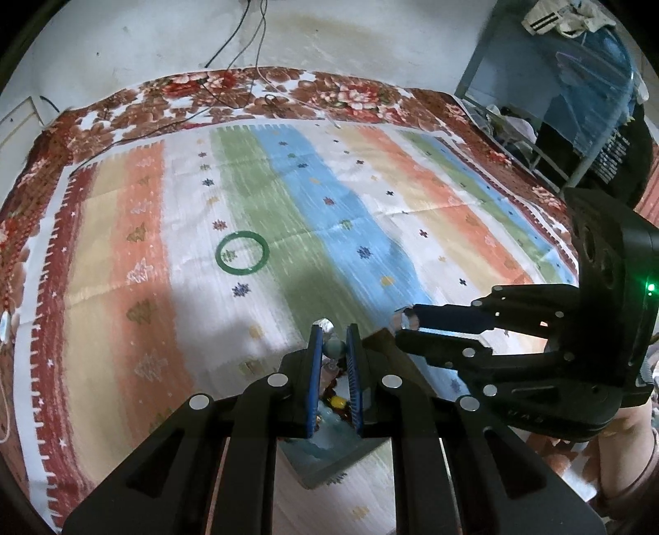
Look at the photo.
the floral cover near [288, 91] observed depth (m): 0.729
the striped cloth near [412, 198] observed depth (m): 0.515
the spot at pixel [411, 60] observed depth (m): 0.894
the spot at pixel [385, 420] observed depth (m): 0.065
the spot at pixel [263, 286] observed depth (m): 0.306
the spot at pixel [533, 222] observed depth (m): 0.650
